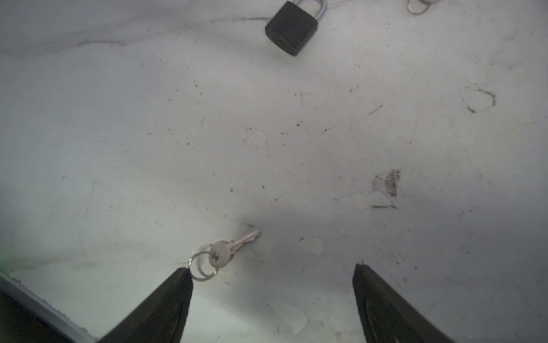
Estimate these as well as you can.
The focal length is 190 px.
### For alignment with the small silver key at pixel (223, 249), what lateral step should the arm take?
Left: 3.3 centimeters

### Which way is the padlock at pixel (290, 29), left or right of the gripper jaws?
Right

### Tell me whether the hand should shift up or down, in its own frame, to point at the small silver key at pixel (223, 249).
Down

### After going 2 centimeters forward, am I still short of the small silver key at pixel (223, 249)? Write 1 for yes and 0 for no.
1

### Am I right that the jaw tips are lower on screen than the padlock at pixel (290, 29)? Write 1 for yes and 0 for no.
1

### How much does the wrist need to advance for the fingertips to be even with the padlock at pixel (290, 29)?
About 11.5 centimeters

